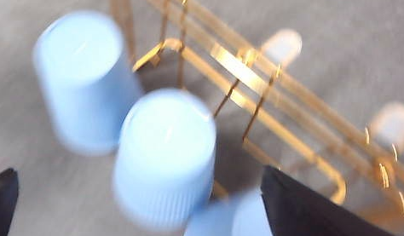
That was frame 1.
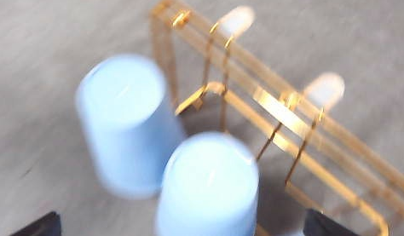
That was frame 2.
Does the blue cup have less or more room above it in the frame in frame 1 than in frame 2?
less
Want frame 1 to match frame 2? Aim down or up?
up
